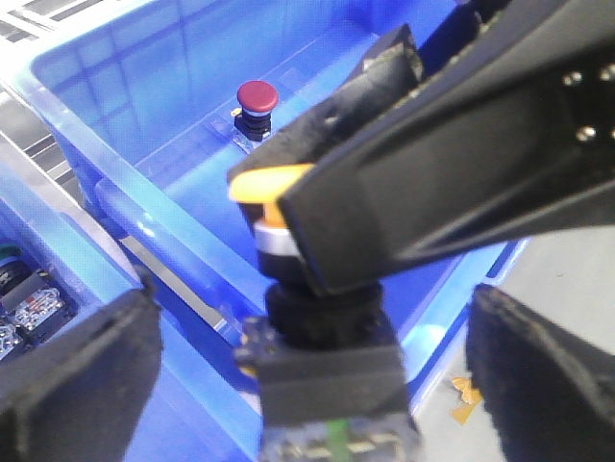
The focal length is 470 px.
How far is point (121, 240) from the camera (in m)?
0.41
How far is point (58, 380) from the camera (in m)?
0.07
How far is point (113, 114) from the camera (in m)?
0.40
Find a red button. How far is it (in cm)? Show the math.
Pixel: (257, 95)
Edge pixels: (237, 96), (278, 96)
Size in pixels = 278 - 237 = 41 px
True size: about 3.7 cm
Distance = focal length * true size / size in pixels = 470 * 3.7 / 41 = 42.4 cm
